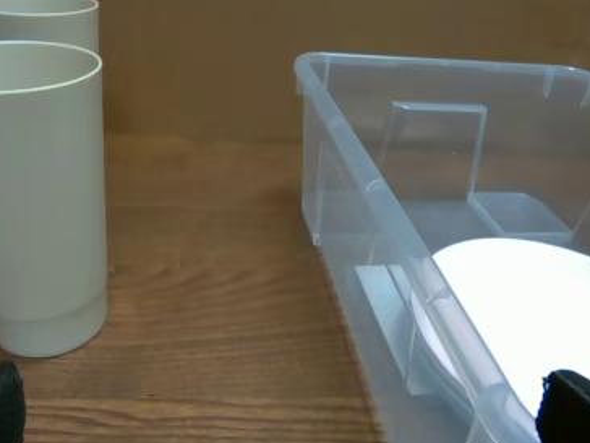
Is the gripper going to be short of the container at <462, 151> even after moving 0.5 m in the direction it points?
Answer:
nope
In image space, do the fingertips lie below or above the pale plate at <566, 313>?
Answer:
below
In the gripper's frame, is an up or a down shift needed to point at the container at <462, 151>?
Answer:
down
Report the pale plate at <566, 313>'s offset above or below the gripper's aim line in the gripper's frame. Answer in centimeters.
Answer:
down by 15.0 cm
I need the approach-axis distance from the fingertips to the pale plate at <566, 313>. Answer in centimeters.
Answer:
21.1 cm
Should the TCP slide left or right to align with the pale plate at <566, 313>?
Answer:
right
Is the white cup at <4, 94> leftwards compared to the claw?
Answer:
yep
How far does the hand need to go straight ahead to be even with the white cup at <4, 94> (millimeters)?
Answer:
149 mm
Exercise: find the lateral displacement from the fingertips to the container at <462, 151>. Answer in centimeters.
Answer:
right by 16.6 cm
